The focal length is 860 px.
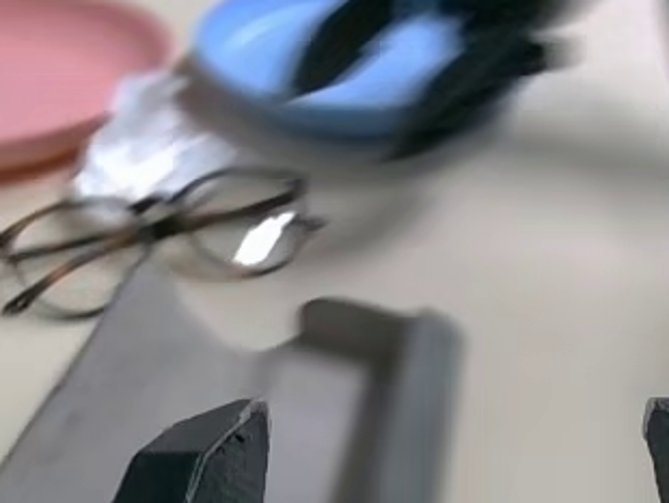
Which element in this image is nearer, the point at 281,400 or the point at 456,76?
the point at 281,400

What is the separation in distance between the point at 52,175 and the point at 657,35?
0.377 m

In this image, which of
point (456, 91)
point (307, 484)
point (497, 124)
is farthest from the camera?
point (497, 124)

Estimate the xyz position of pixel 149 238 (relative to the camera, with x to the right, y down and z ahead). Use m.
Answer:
(-0.078, -0.005, 0.370)

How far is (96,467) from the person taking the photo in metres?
0.247

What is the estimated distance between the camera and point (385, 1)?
382mm

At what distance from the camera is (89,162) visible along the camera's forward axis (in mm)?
383

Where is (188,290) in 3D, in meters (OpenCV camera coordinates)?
(-0.057, 0.016, 0.341)

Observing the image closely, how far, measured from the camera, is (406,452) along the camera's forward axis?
9.09 inches

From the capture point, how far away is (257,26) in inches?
21.37

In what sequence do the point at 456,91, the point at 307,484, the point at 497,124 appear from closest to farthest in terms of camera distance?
the point at 307,484 → the point at 456,91 → the point at 497,124

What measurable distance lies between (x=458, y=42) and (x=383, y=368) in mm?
155

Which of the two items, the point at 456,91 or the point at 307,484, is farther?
the point at 456,91

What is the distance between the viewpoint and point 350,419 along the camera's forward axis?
0.894 feet

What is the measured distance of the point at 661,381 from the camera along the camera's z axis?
29.5cm

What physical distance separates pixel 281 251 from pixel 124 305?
0.100 metres

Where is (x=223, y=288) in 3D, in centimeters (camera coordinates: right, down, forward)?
(-4.4, 1.5, 34.2)

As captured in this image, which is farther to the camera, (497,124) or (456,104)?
(497,124)

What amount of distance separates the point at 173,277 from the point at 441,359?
13.3 cm

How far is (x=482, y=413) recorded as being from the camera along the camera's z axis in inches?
11.15

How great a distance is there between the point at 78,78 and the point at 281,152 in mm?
139

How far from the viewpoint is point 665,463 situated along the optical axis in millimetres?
96
